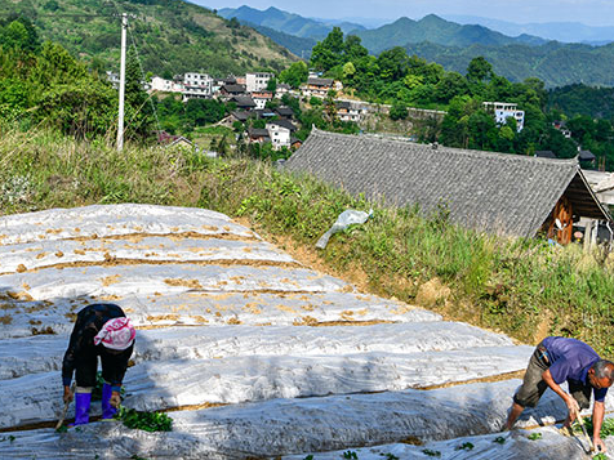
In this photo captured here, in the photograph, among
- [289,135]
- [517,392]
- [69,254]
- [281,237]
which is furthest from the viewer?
[289,135]

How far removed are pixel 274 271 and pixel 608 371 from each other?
484 centimetres

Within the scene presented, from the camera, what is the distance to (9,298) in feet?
24.2

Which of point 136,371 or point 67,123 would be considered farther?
point 67,123

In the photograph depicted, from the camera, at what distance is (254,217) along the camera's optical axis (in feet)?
37.8

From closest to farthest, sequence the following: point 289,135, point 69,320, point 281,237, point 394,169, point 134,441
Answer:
point 134,441
point 69,320
point 281,237
point 394,169
point 289,135

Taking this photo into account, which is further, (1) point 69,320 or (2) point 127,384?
(1) point 69,320

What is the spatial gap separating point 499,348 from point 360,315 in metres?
1.48

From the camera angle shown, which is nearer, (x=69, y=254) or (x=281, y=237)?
(x=69, y=254)

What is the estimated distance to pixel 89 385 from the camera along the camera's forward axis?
4.78 meters

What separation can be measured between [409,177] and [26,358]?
1447cm

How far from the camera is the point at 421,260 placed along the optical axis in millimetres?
9727

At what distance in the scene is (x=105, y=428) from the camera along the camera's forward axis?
480 cm

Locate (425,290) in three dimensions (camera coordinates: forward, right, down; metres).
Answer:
(9.47, 1.44, 0.74)

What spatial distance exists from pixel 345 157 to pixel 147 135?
767cm

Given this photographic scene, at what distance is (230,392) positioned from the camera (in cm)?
574

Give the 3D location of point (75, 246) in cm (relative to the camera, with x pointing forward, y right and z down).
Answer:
(904, -277, 20)

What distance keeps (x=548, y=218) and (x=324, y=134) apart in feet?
23.7

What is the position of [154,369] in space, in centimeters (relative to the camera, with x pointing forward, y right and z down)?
(590, -118, 107)

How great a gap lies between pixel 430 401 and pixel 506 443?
731 millimetres

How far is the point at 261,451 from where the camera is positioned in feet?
16.3

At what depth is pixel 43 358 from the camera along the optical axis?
6010 mm

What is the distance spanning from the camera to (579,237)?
18.8 meters
